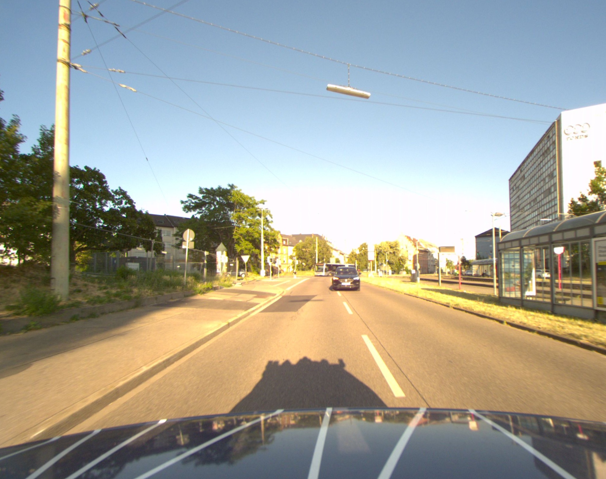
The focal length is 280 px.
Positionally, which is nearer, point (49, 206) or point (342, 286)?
point (49, 206)

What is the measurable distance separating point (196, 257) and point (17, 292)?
185ft

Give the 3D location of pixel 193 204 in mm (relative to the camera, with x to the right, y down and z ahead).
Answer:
(-21630, -6562, 59205)

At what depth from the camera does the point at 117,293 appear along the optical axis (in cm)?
1025

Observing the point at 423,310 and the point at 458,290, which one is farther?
the point at 458,290

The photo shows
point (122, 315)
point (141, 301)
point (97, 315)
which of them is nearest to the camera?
point (97, 315)

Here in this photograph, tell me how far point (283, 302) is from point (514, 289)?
984 centimetres

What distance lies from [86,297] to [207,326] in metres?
4.43

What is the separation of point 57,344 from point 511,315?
11.7 meters

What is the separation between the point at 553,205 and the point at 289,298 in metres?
67.4

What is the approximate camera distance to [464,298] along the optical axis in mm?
12873

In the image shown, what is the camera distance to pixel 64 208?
8538 millimetres

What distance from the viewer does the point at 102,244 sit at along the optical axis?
31637 mm

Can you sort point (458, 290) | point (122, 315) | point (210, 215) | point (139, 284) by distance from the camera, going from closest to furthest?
point (122, 315)
point (139, 284)
point (458, 290)
point (210, 215)

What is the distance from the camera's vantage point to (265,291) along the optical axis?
17.6 metres

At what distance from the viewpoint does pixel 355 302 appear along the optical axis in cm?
1239

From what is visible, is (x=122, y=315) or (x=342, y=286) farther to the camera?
(x=342, y=286)

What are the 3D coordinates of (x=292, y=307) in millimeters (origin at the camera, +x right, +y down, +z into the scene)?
(-387, 2897, 11555)

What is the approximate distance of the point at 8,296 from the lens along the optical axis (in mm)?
7927

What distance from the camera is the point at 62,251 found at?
834cm

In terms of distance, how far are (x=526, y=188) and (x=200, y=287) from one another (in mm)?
88863

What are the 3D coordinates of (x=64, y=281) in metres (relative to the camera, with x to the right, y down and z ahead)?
(-6.54, 1.22, 8.29)

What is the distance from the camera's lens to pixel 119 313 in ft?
29.2
